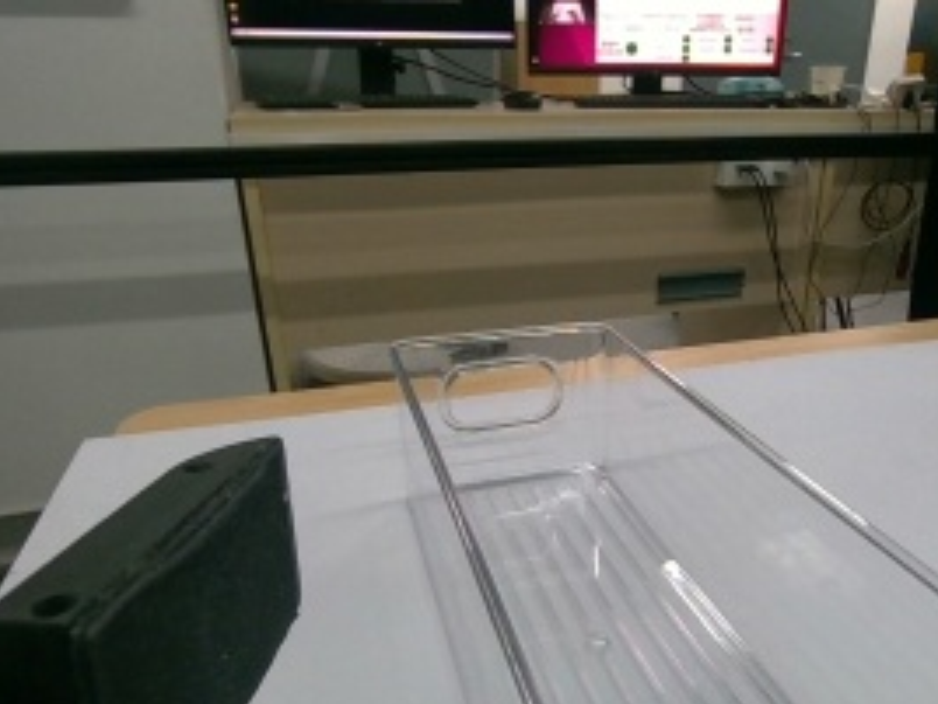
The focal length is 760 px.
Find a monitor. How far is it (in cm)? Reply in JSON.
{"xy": [642, 40], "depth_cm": 176.5}
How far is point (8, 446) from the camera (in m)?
1.328
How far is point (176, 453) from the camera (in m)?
0.390
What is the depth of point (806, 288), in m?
1.731
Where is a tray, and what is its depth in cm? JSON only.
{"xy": [740, 681], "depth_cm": 24.3}
